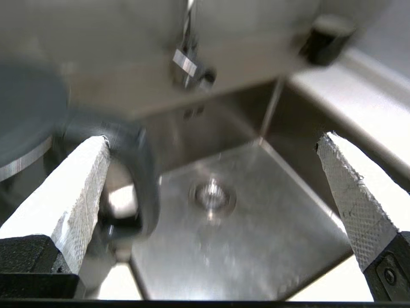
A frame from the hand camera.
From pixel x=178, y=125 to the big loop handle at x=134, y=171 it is 0.44 m.
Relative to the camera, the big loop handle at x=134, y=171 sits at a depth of 0.18 m.
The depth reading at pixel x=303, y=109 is 0.67 m.
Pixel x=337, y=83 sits 0.65 m from the camera.
